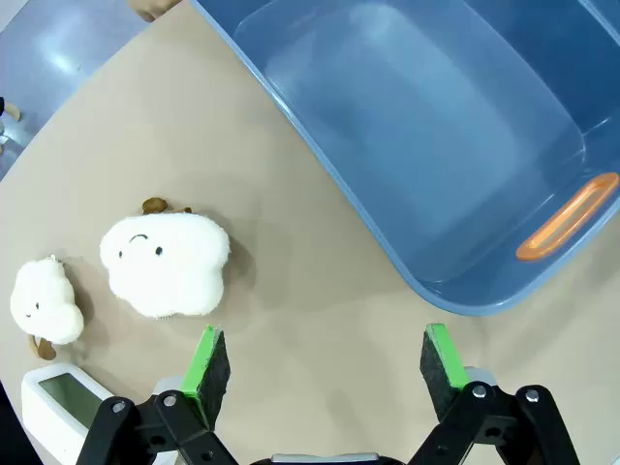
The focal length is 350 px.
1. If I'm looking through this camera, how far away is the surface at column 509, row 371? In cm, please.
20.5 cm
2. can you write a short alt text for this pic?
an open gripper over a beige table with two white cloud-shaped plush toys, a blue container and a white device with a screen.
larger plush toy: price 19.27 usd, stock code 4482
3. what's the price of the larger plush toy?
the larger plush toy costs 19.27 usd.
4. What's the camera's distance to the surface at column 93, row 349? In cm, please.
25.5 cm
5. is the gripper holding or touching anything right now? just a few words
nothing, the jaws are empty
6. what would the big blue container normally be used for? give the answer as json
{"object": "blue container", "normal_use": "holding or storing things"}
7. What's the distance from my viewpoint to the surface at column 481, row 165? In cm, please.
21.5 cm
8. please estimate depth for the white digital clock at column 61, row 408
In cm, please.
19.1 cm
